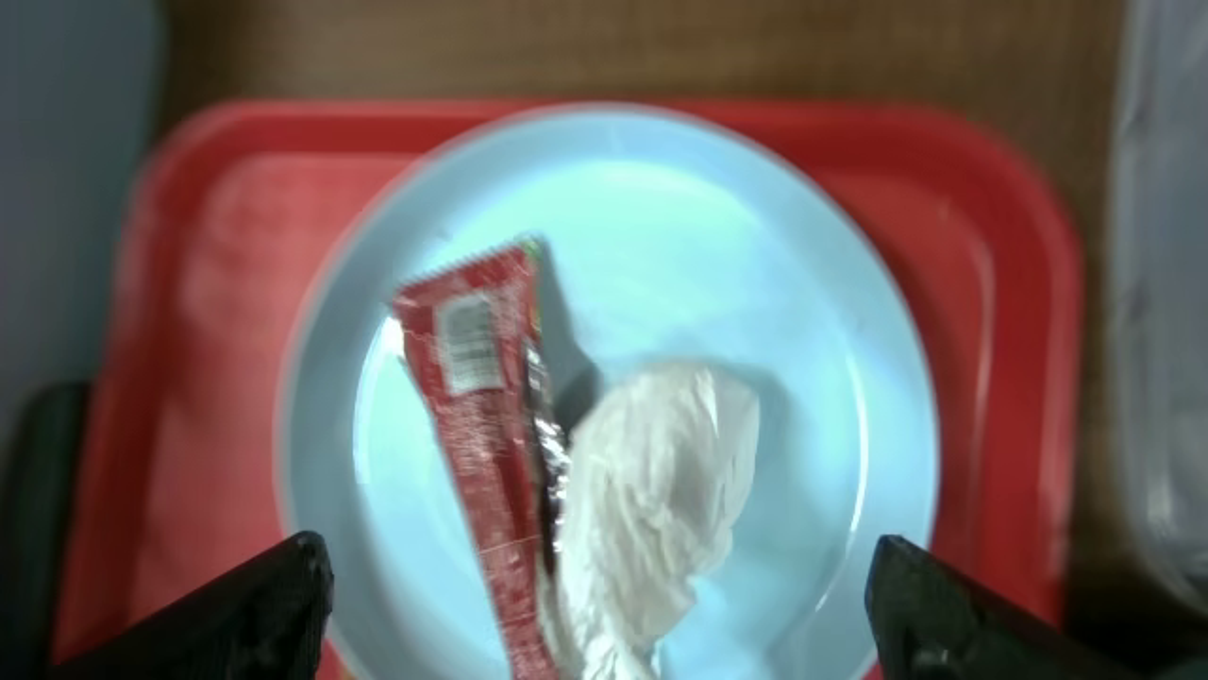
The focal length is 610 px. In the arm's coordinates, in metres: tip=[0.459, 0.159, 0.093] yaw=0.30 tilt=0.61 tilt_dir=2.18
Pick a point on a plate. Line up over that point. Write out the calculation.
Plate: pixel (714, 267)
Going straight down, the gripper lands at: (650, 512)
Error right in the picture ≈ 0.017 m
Error up in the picture ≈ 0.068 m
Picture right, in the arm's axes = (cos(yaw), sin(yaw)) = (cos(0.30), sin(0.30)) = (0.955, 0.296)
Picture up, in the arm's axes = (-sin(yaw), cos(yaw)) = (-0.296, 0.955)
Move = error right × picture right + error up × picture up = 0.017 × (0.955, 0.296) + 0.068 × (-0.296, 0.955) = (-0.004, 0.070) m
Target = tip + move = (0.459, 0.159) + (-0.004, 0.070) = (0.455, 0.229) m
Distance to move = √((-0.004)² + 0.070²) = 0.070 m
Lined up to begin with (within 0.02 m)? 0.070 ≥ 0.02, so no
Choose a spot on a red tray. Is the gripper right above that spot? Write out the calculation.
Red tray: pixel (261, 180)
Going straight down, the gripper lands at: (650, 512)
Error right in the picture ≈ -0.150 m
Error up in the picture ≈ 0.112 m
Picture right, in the arm's axes = (cos(yaw), sin(yaw)) = (cos(0.30), sin(0.30)) = (0.955, 0.296)
Picture up, in the arm's axes = (-sin(yaw), cos(yaw)) = (-0.296, 0.955)
Move = error right × picture right + error up × picture up = -0.150 × (0.955, 0.296) + 0.112 × (-0.296, 0.955) = (-0.176, 0.063) m
Target = tip + move = (0.459, 0.159) + (-0.176, 0.063) = (0.283, 0.222) m
Distance to move = √((-0.176)² + 0.063²) = 0.187 m
Lined up (within 0.02 m)? 0.187 ≥ 0.02, so no
